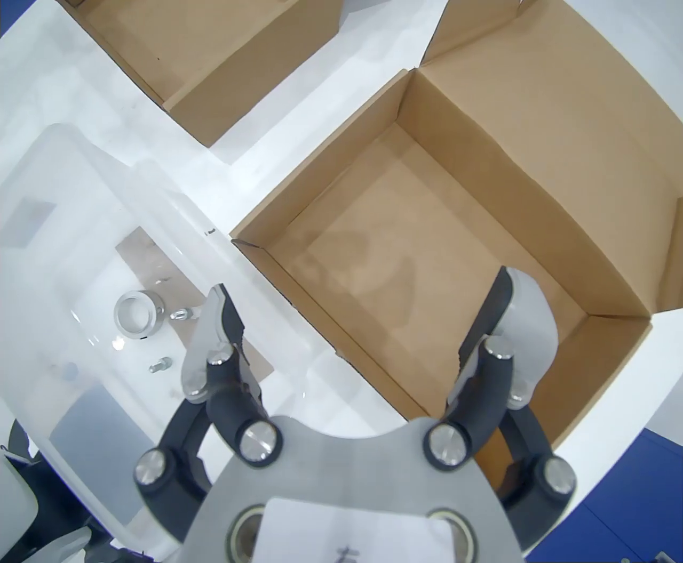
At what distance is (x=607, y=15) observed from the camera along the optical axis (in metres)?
0.327

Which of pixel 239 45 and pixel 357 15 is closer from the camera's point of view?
pixel 239 45

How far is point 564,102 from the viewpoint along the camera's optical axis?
0.845ft

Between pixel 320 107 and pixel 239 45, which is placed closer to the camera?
pixel 239 45

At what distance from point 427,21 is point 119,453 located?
2.008ft

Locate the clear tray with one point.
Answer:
(75, 143)

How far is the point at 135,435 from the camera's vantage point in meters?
0.255

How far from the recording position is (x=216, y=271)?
0.272 metres

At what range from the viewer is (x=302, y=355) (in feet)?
0.885

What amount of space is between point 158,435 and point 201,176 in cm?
29.0

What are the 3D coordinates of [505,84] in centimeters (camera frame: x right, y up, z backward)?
(15.0, 18.0, -24.1)

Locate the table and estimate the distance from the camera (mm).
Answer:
[278, 112], 282 mm

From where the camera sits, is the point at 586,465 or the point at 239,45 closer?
the point at 239,45

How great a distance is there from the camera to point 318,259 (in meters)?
0.268

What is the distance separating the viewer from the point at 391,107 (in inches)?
9.71

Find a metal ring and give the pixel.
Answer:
(133, 314)

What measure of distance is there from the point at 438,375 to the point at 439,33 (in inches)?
12.45

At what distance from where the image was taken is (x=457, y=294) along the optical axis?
0.273 metres

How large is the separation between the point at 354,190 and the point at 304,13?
17.8 cm

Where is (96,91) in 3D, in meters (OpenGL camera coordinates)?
(-0.313, 0.218, -0.276)
